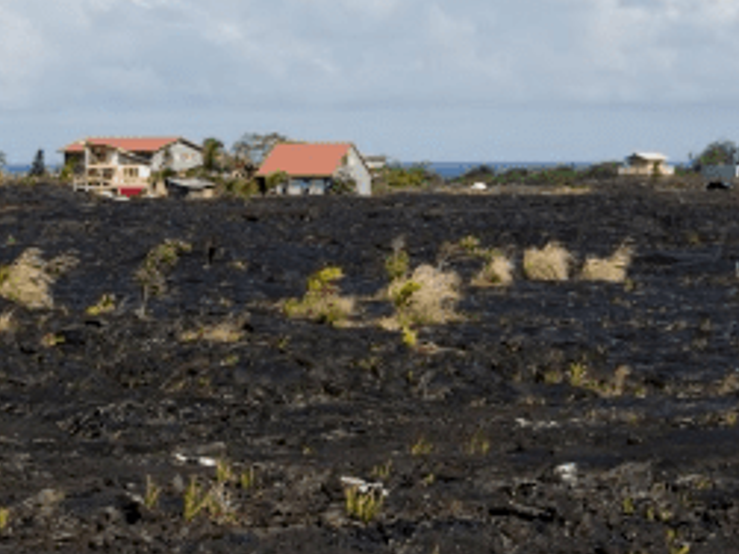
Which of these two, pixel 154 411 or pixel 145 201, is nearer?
pixel 154 411

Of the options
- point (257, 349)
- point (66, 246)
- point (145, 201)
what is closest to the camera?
point (257, 349)

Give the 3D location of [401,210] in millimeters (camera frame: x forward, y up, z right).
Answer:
(65444, 2168, 1049)

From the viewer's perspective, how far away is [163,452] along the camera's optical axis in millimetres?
17732

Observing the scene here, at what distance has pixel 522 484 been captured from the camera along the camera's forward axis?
1582cm

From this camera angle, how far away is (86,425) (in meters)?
19.5

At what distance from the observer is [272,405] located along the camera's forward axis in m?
20.7

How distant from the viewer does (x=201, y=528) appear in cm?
1442

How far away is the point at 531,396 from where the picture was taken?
21828mm

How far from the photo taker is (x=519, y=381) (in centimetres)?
2281

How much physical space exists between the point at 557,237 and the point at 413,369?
28.4 metres

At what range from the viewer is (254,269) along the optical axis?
40801 mm

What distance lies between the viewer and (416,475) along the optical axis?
1657 centimetres

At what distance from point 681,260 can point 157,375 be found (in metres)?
23.6

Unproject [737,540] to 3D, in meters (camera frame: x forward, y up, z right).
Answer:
(13.91, -1.84, 2.56)

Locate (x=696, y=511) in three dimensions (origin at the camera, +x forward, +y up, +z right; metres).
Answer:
(14.78, -1.73, 2.41)

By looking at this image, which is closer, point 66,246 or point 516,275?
point 516,275

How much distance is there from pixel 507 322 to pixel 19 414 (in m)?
10.7

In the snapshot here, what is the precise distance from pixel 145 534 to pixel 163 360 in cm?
972

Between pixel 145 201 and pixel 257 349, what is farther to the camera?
pixel 145 201

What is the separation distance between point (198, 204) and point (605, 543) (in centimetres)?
5759

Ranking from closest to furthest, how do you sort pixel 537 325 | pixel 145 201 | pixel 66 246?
1. pixel 537 325
2. pixel 66 246
3. pixel 145 201

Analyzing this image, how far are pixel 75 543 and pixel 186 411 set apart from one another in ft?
20.6
